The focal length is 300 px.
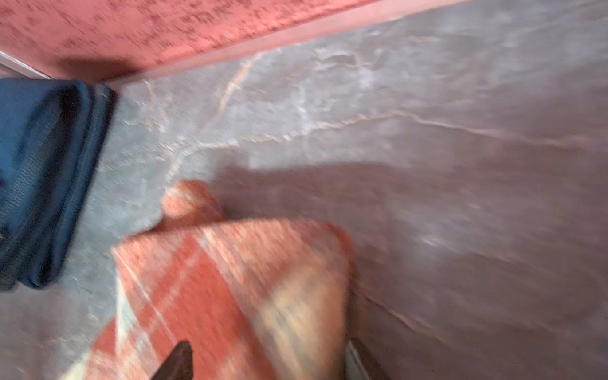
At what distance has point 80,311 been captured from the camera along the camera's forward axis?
240 mm

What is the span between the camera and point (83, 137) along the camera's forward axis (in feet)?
0.946

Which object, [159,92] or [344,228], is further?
[159,92]

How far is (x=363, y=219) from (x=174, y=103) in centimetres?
19.8

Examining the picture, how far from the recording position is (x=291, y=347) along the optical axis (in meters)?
0.095

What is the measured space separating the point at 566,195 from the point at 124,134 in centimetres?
32.7

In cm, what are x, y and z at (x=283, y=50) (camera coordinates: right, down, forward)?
(-1.5, -8.5, 19.4)

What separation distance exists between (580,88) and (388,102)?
0.203 feet

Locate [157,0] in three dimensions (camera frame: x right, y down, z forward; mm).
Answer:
(-116, -140, 220)

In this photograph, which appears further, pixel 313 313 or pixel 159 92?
pixel 159 92

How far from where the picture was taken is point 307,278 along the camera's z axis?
4.02 inches

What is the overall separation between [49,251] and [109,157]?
10.8cm

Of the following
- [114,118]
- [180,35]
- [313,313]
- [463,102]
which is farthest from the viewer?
[114,118]

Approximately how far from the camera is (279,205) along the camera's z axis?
6.33 inches

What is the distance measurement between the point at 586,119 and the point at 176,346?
14.4 centimetres

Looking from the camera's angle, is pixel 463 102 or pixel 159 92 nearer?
pixel 463 102

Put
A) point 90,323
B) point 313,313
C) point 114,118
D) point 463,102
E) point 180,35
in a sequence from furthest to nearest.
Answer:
point 114,118
point 180,35
point 90,323
point 463,102
point 313,313

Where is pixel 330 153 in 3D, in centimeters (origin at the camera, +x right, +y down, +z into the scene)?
(1.2, -1.7, 15.4)

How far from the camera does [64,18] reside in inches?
10.74

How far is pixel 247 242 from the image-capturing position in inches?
4.40

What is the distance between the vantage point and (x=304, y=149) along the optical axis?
0.163 meters

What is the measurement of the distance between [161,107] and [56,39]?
0.200 m

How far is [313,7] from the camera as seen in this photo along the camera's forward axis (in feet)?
0.638
